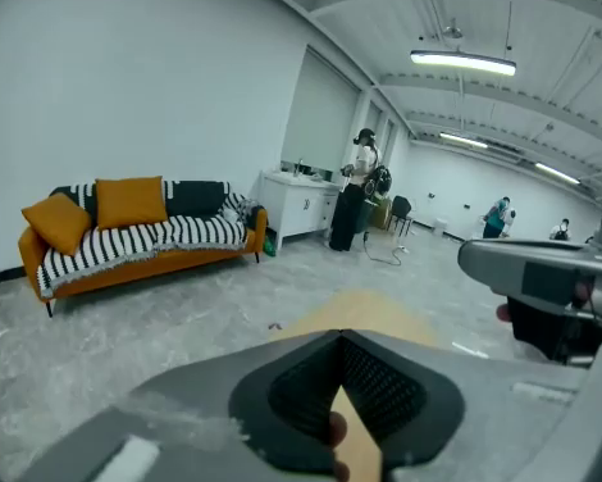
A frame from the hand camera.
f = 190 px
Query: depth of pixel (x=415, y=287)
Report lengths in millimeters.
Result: around 1852 mm
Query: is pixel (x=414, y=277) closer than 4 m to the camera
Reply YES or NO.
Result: YES
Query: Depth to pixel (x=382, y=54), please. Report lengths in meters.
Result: around 1.896 m
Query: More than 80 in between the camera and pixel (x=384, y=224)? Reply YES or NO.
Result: YES
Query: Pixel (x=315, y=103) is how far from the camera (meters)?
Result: around 2.372 m
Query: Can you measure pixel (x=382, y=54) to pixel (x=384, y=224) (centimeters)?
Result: around 311.5 cm
